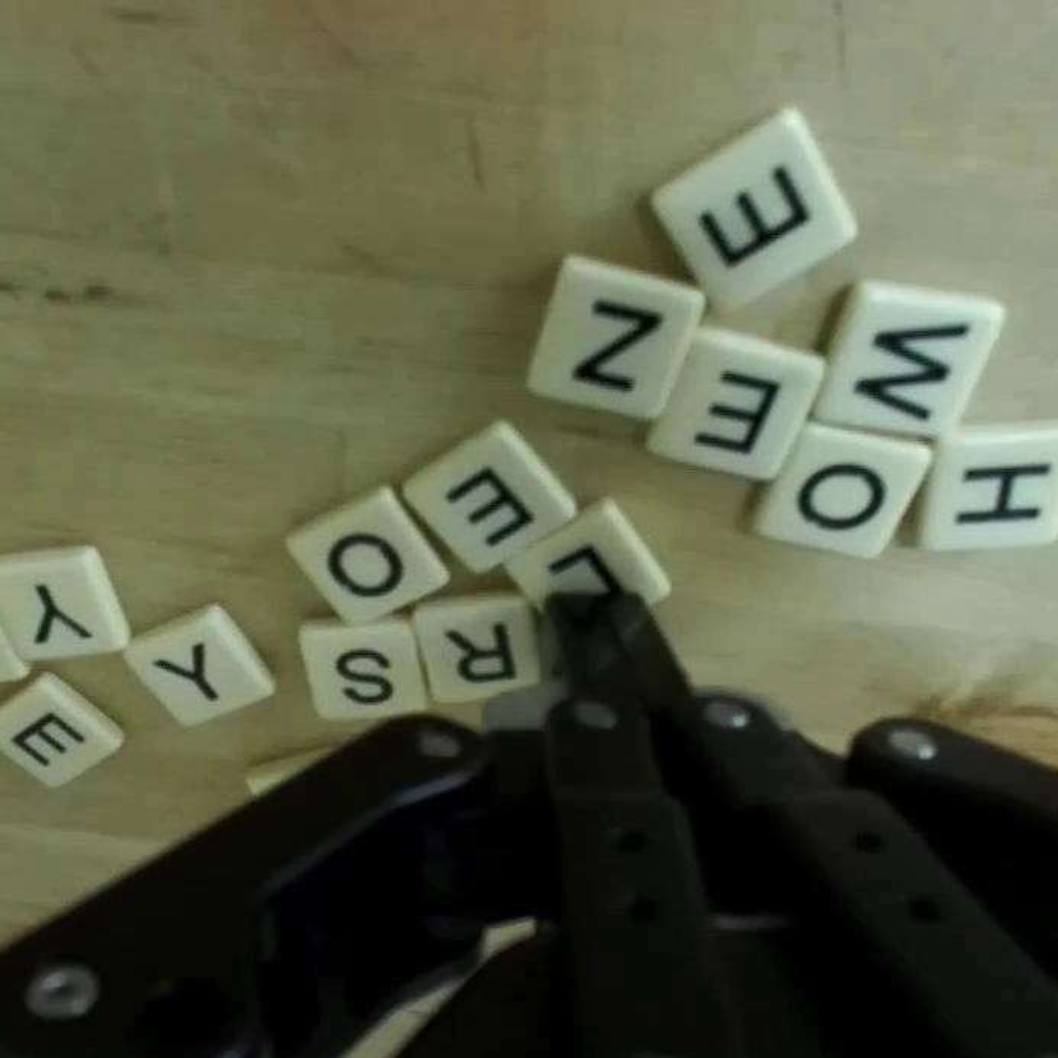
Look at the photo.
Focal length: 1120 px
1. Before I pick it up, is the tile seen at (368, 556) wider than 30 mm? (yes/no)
no
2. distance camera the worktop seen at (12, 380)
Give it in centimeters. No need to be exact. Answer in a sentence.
In camera coordinates, the worktop seen at (12, 380) has a depth of 16 cm.
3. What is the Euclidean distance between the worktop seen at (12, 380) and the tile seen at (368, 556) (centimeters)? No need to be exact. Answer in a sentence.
A string stretched from the worktop seen at (12, 380) to the tile seen at (368, 556) would measure 6 cm.
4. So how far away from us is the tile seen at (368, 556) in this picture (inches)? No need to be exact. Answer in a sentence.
The range from the camera to the tile seen at (368, 556) is 7 in.
